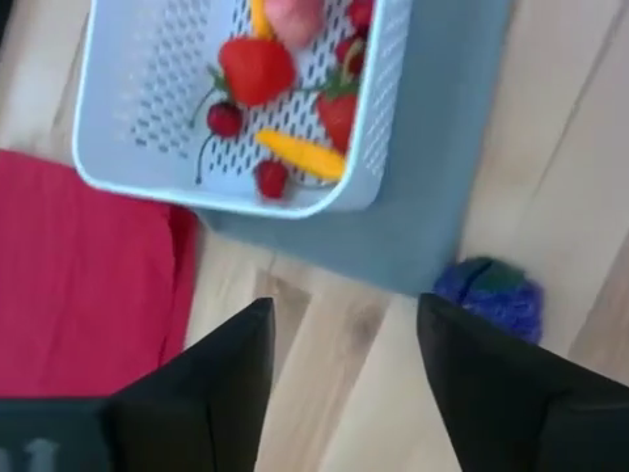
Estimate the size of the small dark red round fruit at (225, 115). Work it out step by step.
Actual size: about 2.1 cm
Edge pixels: (225, 101), (225, 137)
Size in the image = 137 - 101 = 36 px
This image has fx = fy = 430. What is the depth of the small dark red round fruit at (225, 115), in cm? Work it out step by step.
Distance from the camera = focal length * actual size / size in the image = 430 * 2.1 / 36 = 25.1 cm
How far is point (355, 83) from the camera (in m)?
0.229
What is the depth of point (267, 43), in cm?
24.6
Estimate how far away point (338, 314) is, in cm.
25.0
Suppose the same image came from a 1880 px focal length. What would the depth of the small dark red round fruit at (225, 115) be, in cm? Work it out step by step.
Distance from the camera = focal length * actual size / size in the image = 1880 * 2.1 / 36 = 109.7 cm
